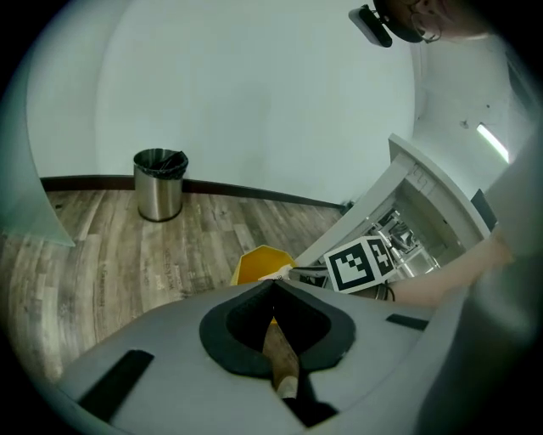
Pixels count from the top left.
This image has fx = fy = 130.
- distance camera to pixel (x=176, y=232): 55 cm
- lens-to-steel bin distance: 42 cm
